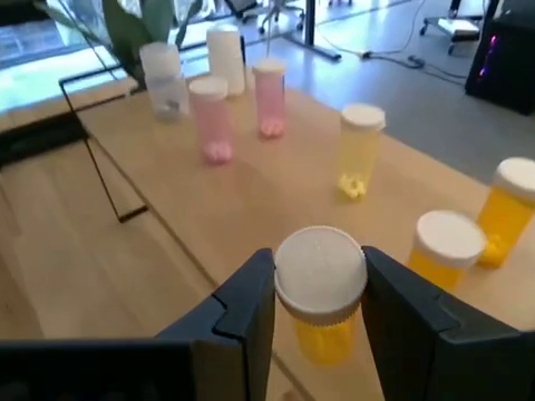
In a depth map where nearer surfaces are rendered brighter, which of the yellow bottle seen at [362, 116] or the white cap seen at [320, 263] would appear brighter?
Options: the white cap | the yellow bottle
the white cap
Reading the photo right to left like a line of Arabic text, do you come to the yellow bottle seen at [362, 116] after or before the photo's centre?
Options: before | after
before
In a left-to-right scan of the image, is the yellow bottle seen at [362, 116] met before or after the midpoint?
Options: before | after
after
